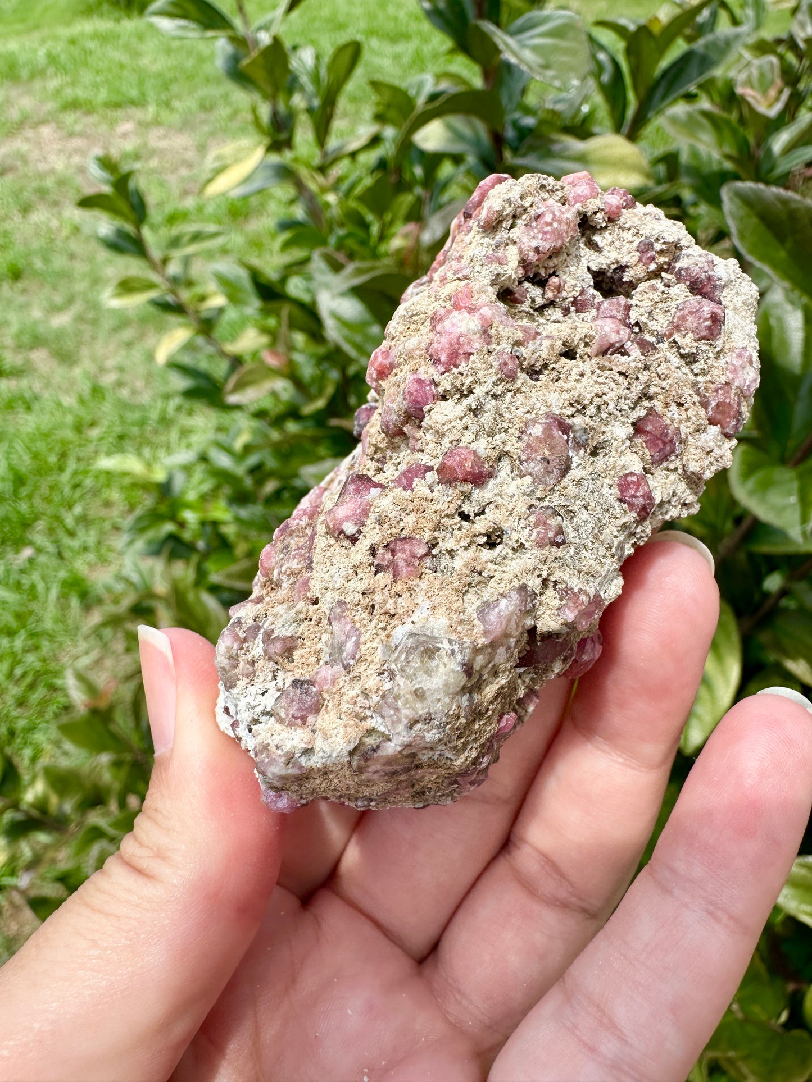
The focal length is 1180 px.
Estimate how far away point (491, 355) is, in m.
0.171
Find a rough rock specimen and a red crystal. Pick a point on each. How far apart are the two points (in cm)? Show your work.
Rough rock specimen: pixel (489, 493), depth ≈ 16.9 cm
Red crystal: pixel (546, 449), depth ≈ 16.9 cm
Offset across the image ≈ 1.0 cm
Depth offset = 16.9 - 16.9 = 0.0 cm
Total distance = sqrt(offset across the image^2 + depth offset^2) = sqrt(1.0^2 + 0.0^2) = 1.0 cm
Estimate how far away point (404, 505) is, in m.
0.168
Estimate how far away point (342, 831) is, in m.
0.215
